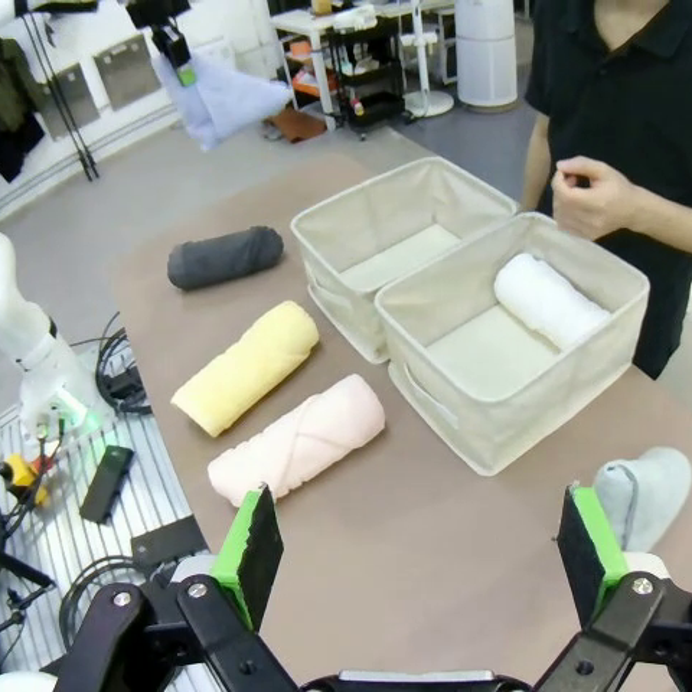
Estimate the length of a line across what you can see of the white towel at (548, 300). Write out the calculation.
Real size ~ 8.2 cm
Opposite edges: (528, 326), (566, 280)
Size in pixels = sqrt((566 - 528)**2 + (326 - 280)**2) = 60 px
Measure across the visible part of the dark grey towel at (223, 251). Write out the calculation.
Real size ~ 7.9 cm
Opposite edges: (220, 236), (230, 280)
Size in pixels = sqrt((230 - 220)**2 + (280 - 236)**2) = 45 px
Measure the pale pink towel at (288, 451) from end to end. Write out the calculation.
Real size ~ 21.3 cm
Opposite edges: (221, 494), (375, 397)
Size in pixels = sqrt((375 - 221)**2 + (494 - 397)**2) = 182 px
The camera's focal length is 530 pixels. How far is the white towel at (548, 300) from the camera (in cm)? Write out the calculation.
Distance from the camera = focal length * real size / size in pixels = 530 * 8.2 / 60 = 72.4 cm
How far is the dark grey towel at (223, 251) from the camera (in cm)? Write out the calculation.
Distance from the camera = focal length * real size / size in pixels = 530 * 7.9 / 45 = 93.0 cm
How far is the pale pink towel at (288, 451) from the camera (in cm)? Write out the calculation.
Distance from the camera = focal length * real size / size in pixels = 530 * 21.3 / 182 = 62.0 cm
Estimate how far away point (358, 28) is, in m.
2.624
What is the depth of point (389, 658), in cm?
48.4
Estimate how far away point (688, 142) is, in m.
0.561
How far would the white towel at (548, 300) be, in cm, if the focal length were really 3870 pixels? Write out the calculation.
Distance from the camera = focal length * real size / size in pixels = 3870 * 8.2 / 60 = 528.9 cm
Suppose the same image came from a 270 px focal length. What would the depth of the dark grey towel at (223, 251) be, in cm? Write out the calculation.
Distance from the camera = focal length * real size / size in pixels = 270 * 7.9 / 45 = 47.4 cm
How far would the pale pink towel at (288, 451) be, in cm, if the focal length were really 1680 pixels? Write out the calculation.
Distance from the camera = focal length * real size / size in pixels = 1680 * 21.3 / 182 = 196.6 cm
